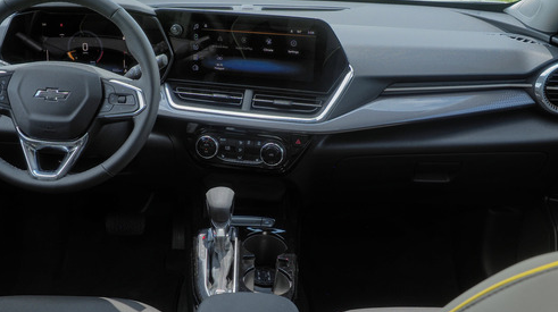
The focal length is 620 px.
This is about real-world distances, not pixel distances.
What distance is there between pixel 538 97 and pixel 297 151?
84cm

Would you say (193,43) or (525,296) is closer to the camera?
(525,296)

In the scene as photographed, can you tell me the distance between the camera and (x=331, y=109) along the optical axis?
218cm

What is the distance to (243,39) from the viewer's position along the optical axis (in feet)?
7.56

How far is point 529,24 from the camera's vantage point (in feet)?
7.78

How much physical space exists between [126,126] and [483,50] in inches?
48.9

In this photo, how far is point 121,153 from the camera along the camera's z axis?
1.66 metres

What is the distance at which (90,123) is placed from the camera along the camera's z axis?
1.71 m

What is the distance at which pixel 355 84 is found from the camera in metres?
2.19

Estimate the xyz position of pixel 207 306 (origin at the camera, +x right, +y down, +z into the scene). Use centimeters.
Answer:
(-14, 30, 122)

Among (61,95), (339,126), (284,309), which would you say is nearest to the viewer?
(284,309)

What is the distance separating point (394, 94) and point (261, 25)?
537 millimetres

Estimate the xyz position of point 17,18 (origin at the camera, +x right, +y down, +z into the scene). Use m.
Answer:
(-0.98, -0.51, 2.25)

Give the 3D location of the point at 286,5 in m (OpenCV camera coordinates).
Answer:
(0.03, -0.59, 2.44)

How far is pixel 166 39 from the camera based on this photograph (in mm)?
2292

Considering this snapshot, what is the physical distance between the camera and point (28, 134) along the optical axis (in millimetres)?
1681

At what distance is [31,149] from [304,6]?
1235 millimetres

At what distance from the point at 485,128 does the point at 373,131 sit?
39cm

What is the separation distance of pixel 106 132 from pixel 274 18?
0.75 metres

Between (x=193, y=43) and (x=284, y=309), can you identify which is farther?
(x=193, y=43)

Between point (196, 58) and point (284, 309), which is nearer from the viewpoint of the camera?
point (284, 309)

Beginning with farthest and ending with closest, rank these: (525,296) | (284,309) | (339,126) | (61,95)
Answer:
(339,126) > (61,95) > (284,309) > (525,296)

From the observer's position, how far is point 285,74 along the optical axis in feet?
7.62
